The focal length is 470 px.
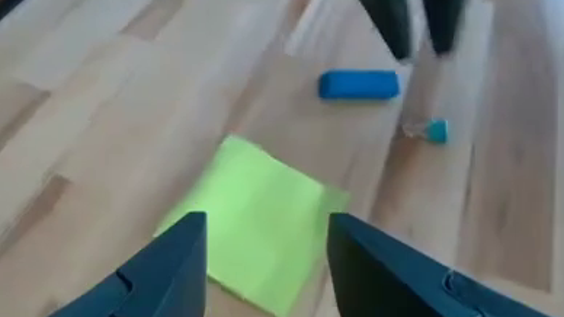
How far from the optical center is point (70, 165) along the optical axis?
265 mm

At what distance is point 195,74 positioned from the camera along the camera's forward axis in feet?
1.03

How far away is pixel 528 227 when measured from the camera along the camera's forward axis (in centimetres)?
25.1

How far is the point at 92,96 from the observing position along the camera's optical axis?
300 mm

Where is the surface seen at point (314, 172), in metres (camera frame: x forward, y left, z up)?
(0.268, -0.017, -0.008)

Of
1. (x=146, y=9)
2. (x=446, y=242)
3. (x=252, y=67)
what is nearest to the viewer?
(x=446, y=242)

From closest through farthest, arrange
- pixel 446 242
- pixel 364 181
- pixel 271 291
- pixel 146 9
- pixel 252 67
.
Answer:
pixel 271 291 → pixel 446 242 → pixel 364 181 → pixel 252 67 → pixel 146 9

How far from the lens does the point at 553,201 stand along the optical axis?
0.26m

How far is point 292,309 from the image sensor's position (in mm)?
220

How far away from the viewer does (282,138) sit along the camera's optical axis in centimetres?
28.1

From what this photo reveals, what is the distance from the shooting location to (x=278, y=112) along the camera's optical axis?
0.966 feet

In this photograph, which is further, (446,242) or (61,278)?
(446,242)

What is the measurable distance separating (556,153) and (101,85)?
0.912 ft

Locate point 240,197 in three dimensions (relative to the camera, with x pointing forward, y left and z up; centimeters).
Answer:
(24.6, 2.2, -2.0)

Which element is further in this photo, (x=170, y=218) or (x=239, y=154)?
(x=239, y=154)

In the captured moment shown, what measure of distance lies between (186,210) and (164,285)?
172mm

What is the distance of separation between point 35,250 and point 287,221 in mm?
130

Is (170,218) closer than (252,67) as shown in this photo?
Yes

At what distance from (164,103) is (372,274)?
9.37 inches

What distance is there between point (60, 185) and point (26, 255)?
44 millimetres

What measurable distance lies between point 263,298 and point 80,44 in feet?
0.76

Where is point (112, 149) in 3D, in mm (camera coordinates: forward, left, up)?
(273, 101, 6)

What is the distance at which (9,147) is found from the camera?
0.27 m
